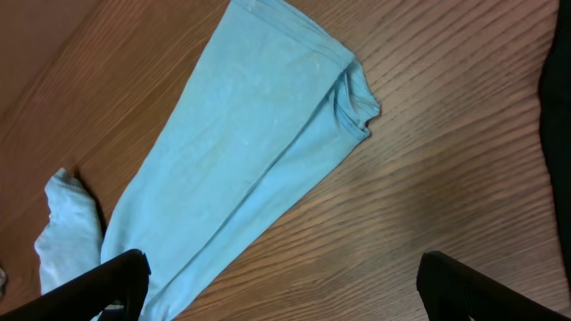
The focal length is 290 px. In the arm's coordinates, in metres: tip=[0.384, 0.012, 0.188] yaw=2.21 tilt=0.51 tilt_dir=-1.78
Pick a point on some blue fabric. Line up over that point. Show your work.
Blue fabric: at (277, 106)
Where the gripper would land: (354, 185)
Error right in the picture ≈ -0.081 m
Error up in the picture ≈ 0.079 m
Picture right, in the arm's axes = (cos(yaw), sin(yaw)) = (cos(2.21), sin(2.21)) = (-0.597, 0.803)
Picture up, in the arm's axes = (-sin(yaw), cos(yaw)) = (-0.803, -0.597)
Move = error right × picture right + error up × picture up = -0.081 × (-0.597, 0.803) + 0.079 × (-0.803, -0.597) = (-0.015, -0.112) m
Goal = tip + move = (0.384, 0.012) + (-0.015, -0.112) = (0.369, -0.100) m
Distance to move = √((-0.015)² + (-0.112)²) = 0.113 m
Lined up to begin with (within 0.02 m)? 0.113 ≥ 0.02, so no
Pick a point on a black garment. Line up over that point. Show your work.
Black garment: at (556, 75)
Where the gripper would land: (354, 185)
Error right in the picture ≈ 0.146 m
Error up in the picture ≈ 0.093 m
Picture right, in the arm's axes = (cos(yaw), sin(yaw)) = (cos(2.21), sin(2.21)) = (-0.597, 0.803)
Picture up, in the arm's axes = (-sin(yaw), cos(yaw)) = (-0.803, -0.597)
Move = error right × picture right + error up × picture up = 0.146 × (-0.597, 0.803) + 0.093 × (-0.803, -0.597) = (-0.162, 0.062) m
Goal = tip + move = (0.384, 0.012) + (-0.162, 0.062) = (0.222, 0.074) m
Distance to move = √((-0.162)² + 0.062²) = 0.173 m
Lined up to begin with (within 0.02 m)? 0.173 ≥ 0.02, so no
